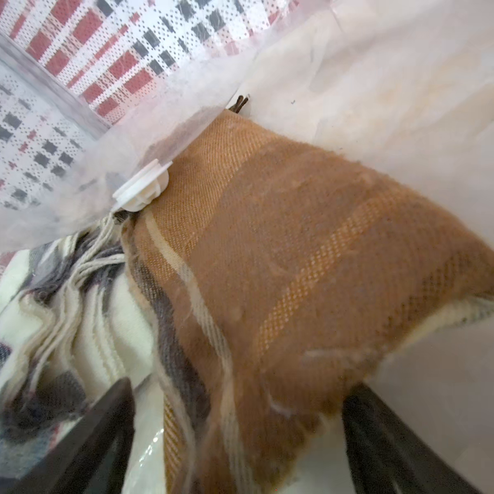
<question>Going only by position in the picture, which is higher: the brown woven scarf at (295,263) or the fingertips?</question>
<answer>The brown woven scarf at (295,263)</answer>
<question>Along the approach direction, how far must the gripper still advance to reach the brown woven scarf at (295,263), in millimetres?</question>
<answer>29 millimetres</answer>
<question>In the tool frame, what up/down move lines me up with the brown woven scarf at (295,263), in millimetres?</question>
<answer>Up by 35 millimetres</answer>
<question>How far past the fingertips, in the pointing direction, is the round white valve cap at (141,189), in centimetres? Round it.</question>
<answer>12 centimetres</answer>
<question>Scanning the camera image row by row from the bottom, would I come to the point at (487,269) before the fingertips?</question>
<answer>No</answer>
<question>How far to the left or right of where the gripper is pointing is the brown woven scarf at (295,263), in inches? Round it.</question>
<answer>Right by 1 inch</answer>
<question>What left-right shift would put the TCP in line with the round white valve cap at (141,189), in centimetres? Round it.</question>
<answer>Left by 6 centimetres</answer>
